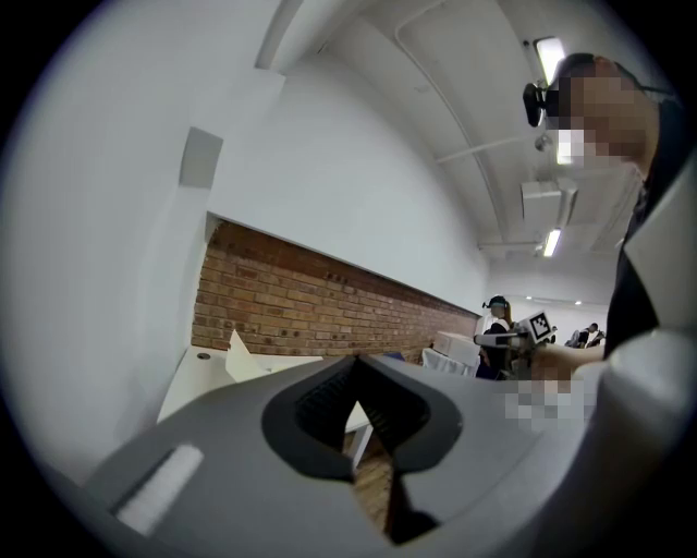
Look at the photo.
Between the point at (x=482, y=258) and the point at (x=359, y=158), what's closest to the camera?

the point at (x=359, y=158)

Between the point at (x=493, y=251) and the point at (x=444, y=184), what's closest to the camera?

the point at (x=444, y=184)

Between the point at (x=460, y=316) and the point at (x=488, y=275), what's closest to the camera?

the point at (x=460, y=316)

